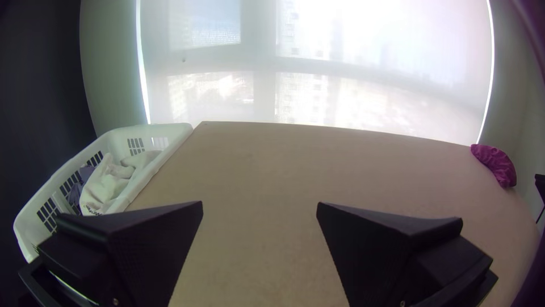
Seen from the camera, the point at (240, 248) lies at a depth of twenty-two centimetres.
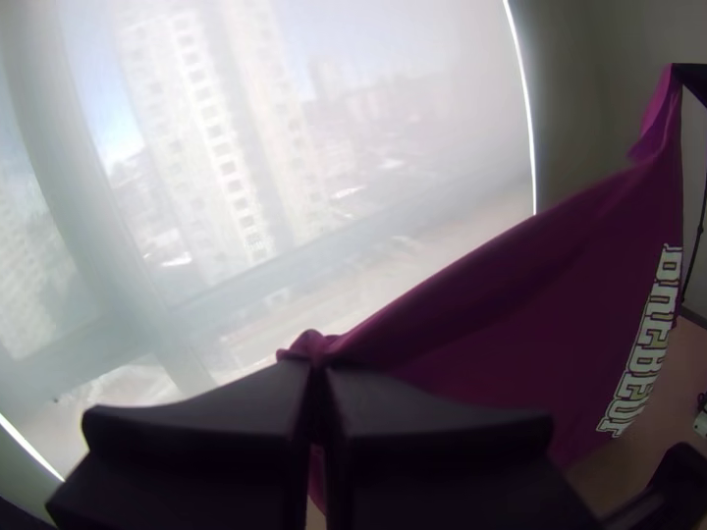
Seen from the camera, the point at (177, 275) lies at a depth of sixty-three centimetres.
